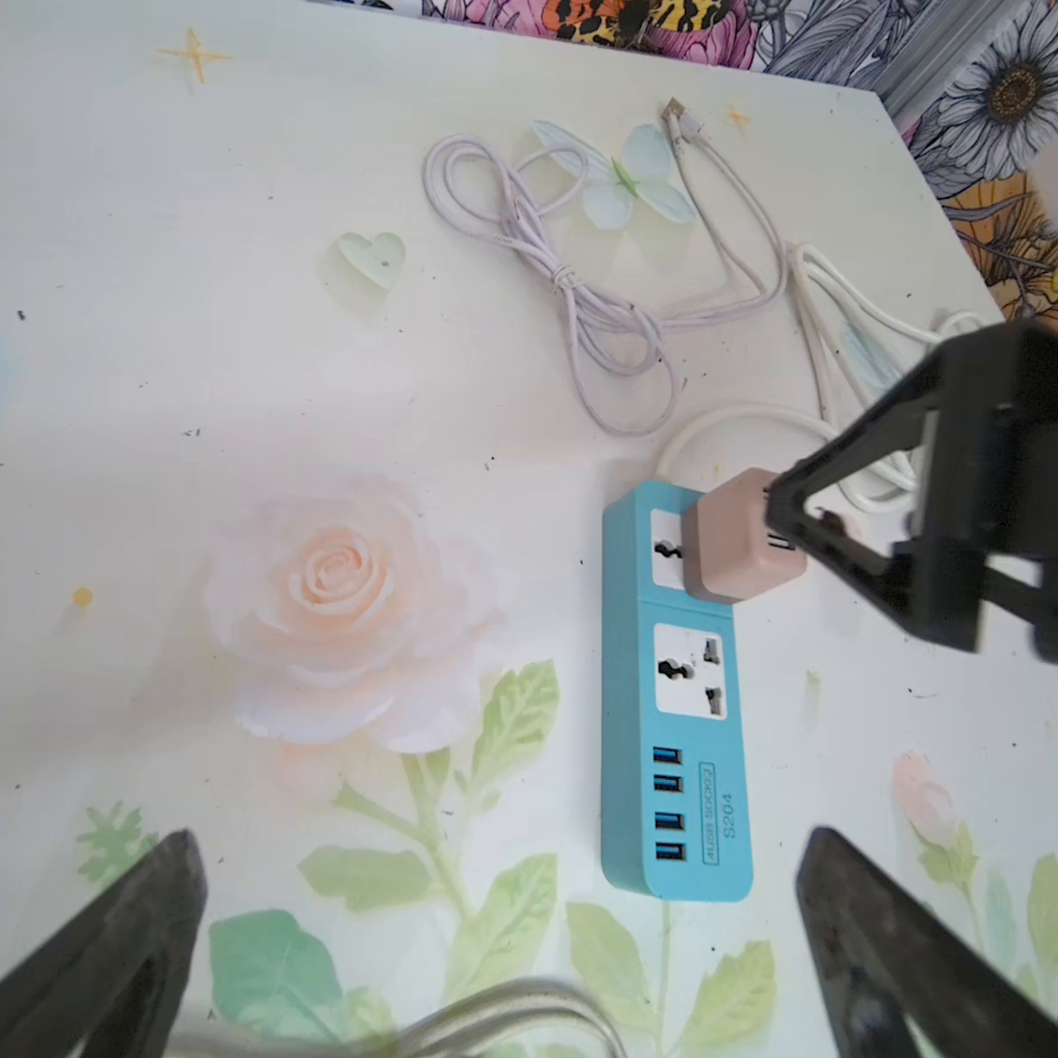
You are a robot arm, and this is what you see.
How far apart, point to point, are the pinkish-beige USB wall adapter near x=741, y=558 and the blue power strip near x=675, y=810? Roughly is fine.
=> roughly 0.09 m
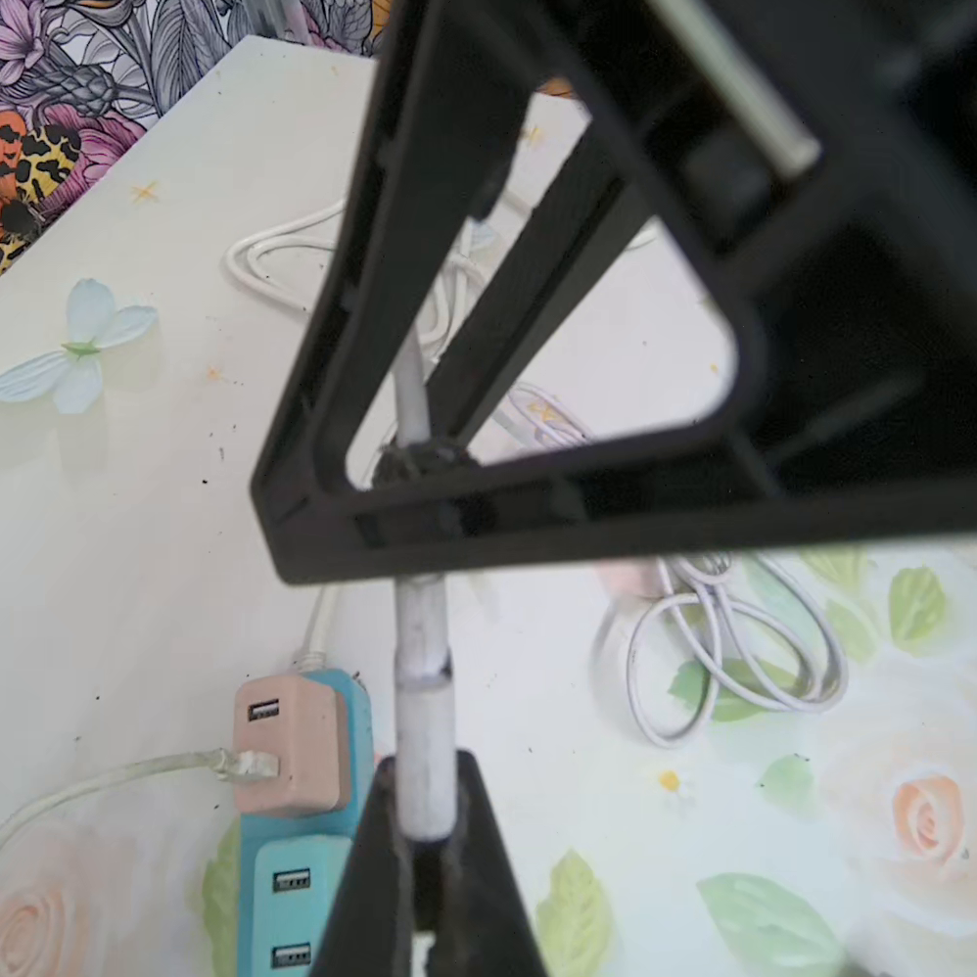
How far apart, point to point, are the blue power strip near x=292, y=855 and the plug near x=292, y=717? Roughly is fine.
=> roughly 0.04 m
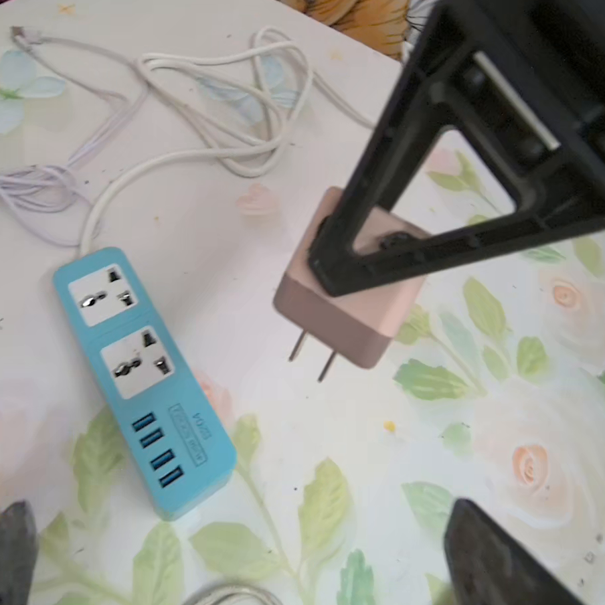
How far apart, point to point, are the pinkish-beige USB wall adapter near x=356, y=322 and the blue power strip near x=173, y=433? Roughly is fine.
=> roughly 0.15 m
